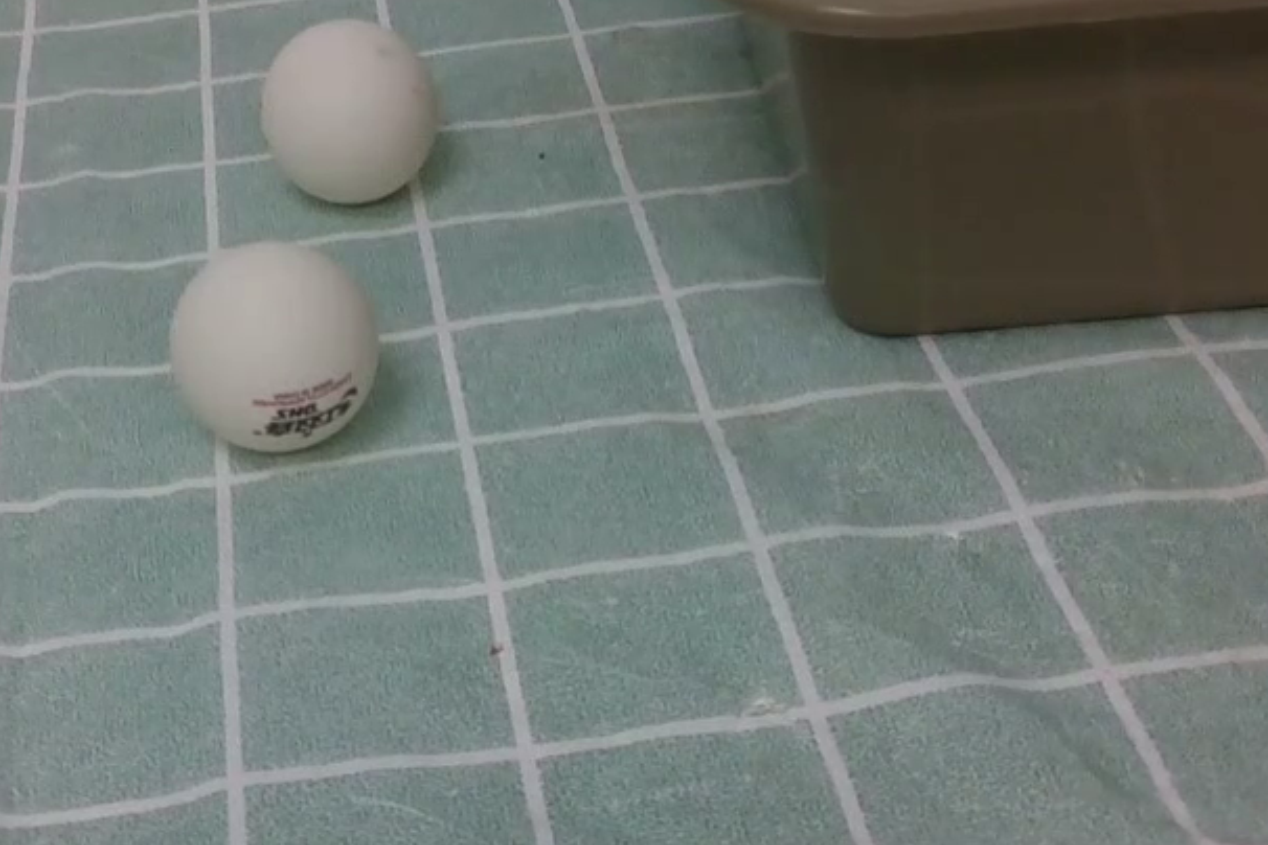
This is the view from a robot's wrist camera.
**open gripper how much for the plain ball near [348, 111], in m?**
It measures about 0.038 m.

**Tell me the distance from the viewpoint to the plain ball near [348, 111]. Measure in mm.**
Approximately 410 mm.

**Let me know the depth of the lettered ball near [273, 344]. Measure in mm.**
That's 345 mm.

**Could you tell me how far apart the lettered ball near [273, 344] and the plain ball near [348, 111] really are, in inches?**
Somewhere around 3.5 in.

